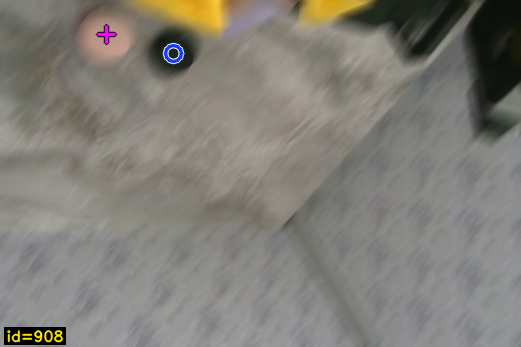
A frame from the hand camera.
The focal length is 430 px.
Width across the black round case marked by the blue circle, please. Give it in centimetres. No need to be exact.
approx. 5cm
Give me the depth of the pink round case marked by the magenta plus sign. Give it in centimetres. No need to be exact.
approx. 39cm
